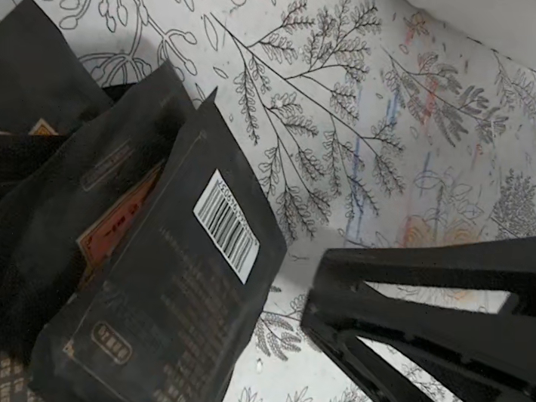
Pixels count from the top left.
- the dark tea bag seen at [54, 227] span: 8 centimetres
- the dark tea bag seen at [54, 227] distance from lens: 12 centimetres
